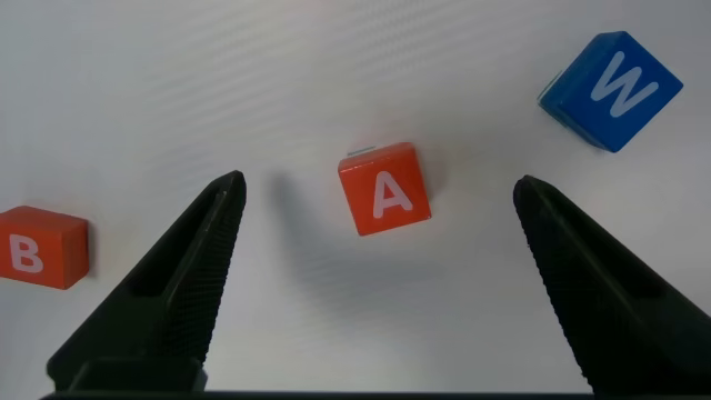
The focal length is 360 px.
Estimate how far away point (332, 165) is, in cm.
14.9
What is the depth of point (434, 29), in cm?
13.0
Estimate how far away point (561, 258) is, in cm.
9.4
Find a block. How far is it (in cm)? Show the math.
Pixel: (384, 190)
Opposite edges: (347, 198), (422, 178)
Apparent size = √((422 - 347)² + (198 - 178)²) = 78 px
Real size ≈ 2.9 cm
Distance from the camera = focal length · real size / apparent size = 360 · 2.9 / 78 = 13.4 cm
